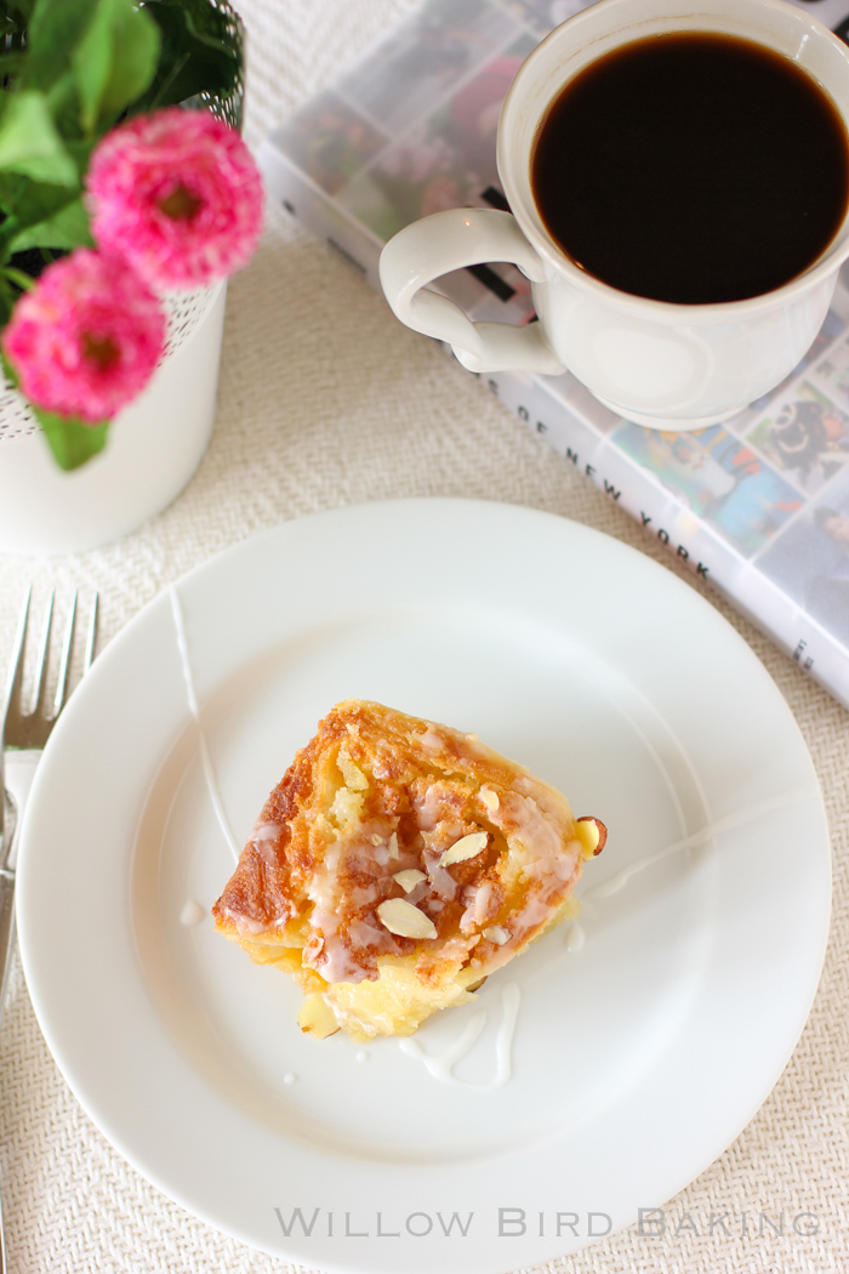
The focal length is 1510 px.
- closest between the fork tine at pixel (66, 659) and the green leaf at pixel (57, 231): the green leaf
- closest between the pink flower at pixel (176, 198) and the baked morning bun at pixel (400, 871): the pink flower
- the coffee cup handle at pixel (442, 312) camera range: 42.9 cm
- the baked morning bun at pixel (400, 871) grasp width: 10.0 cm
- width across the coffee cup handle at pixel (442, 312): 4.0 cm
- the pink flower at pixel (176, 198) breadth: 3.5 cm
